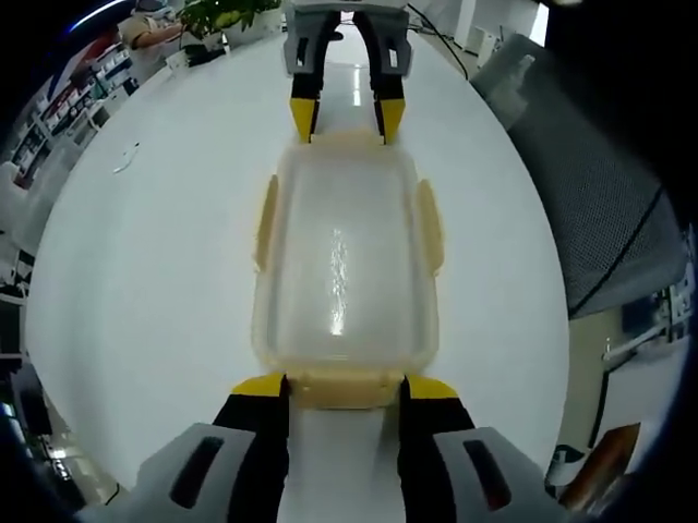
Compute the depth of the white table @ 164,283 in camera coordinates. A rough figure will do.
15 centimeters

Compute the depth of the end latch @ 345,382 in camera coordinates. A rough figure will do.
11 centimeters

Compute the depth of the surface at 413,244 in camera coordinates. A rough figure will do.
15 centimeters

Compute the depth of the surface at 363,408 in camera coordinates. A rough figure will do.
11 centimeters

